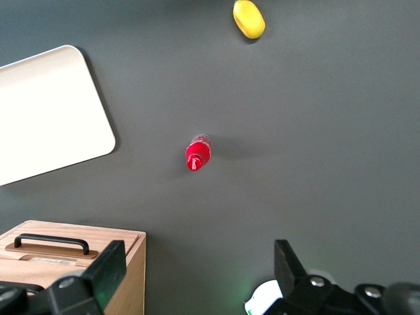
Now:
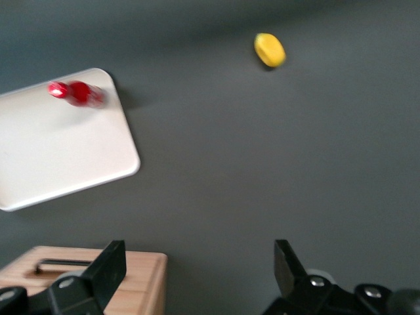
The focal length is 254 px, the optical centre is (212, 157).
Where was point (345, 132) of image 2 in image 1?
[335, 110]
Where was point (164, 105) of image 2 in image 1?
[138, 83]
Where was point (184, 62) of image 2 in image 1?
[157, 35]
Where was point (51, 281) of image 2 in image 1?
[29, 254]
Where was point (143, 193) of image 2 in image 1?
[121, 173]
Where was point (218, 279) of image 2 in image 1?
[198, 259]
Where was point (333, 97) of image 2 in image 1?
[322, 71]
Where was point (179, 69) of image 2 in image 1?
[152, 43]
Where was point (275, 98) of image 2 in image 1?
[257, 73]
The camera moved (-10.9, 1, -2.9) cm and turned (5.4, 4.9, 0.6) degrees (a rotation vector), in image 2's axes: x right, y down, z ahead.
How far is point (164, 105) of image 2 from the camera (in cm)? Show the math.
In image 1: (138, 83)
Lens distortion: small
Corrected for the turn = (138, 83) rotated by (-5.4, -4.9, -0.6) degrees = (115, 108)
Parallax in x = 115 - 164 = -49 px
Pixels from centre = 115 - 212 = -97 px
Depth = (focal length · move right - pixels from centre · move ahead) / parallax = (254 · (-10.9) - (-97) · (-2.9)) / (-49) = (-2768.6 - 281.3) / (-49) = -3049.9 / (-49) = 62.2 cm
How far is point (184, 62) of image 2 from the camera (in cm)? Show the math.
In image 1: (157, 35)
Lens distortion: small
Corrected for the turn = (157, 35) rotated by (-5.4, -4.9, -0.6) degrees = (135, 62)
Parallax in x = 135 - 184 = -49 px
Pixels from centre = 135 - 212 = -77 px
Depth = (focal length · move right - pixels from centre · move ahead) / parallax = (254 · (-10.9) - (-77) · (-2.9)) / (-49) = (-2768.6 - 223.3) / (-49) = -2991.9 / (-49) = 61.1 cm
